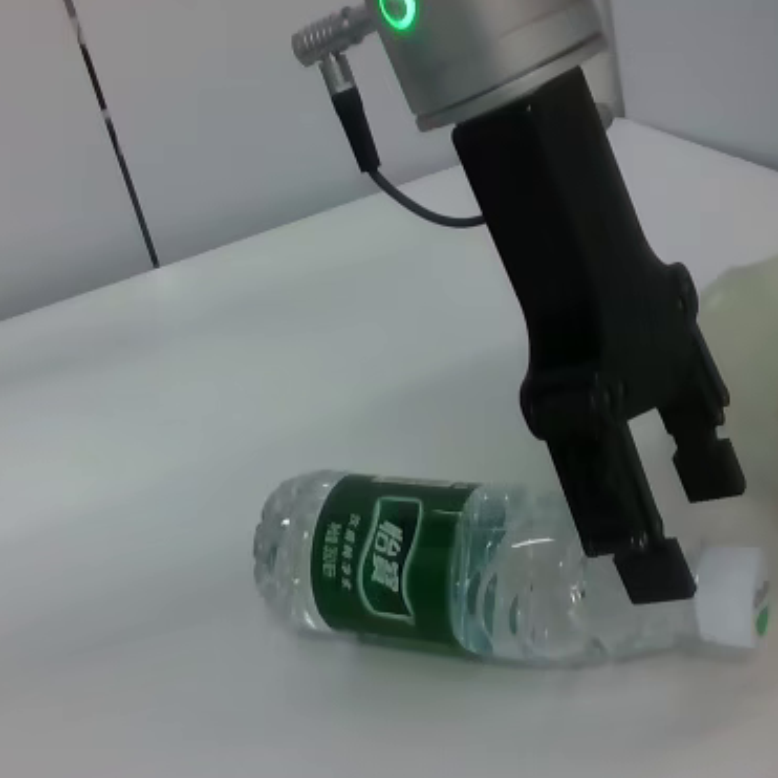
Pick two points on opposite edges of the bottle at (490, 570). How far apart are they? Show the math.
Actual size ≈ 17.8 cm
Endpoints: (254, 537), (767, 610)
Size in pixels = √((767 - 254)² + (610 - 537)²) = 518 px
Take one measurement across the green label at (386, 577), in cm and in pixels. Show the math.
Actual size ≈ 5.5 cm
Endpoints: (381, 635), (397, 480)
Size in pixels = √((397 - 381)² + (635 - 480)²) = 156 px
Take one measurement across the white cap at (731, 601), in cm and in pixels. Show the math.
Actual size ≈ 3.1 cm
Endpoints: (731, 548), (731, 646)
Size in pixels = 646 - 548 = 98 px
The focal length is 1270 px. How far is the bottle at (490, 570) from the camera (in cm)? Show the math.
Distance = focal length · actual size / size in pixels = 1270 · 17.8 / 518 = 43.6 cm
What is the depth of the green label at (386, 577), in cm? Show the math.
Distance = focal length · actual size / size in pixels = 1270 · 5.5 / 156 = 44.8 cm
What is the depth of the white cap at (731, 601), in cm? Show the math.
Distance = focal length · actual size / size in pixels = 1270 · 3.1 / 98 = 40.2 cm
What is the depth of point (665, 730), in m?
0.406
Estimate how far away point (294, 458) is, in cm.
61.1
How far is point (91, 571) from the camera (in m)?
0.564
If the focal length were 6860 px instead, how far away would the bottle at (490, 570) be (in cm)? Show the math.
Distance = focal length · actual size / size in pixels = 6860 · 17.8 / 518 = 235.7 cm
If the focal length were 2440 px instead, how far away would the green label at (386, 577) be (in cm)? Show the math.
Distance = focal length · actual size / size in pixels = 2440 · 5.5 / 156 = 86.0 cm
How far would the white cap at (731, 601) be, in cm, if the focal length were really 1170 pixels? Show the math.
Distance = focal length · actual size / size in pixels = 1170 · 3.1 / 98 = 37.0 cm
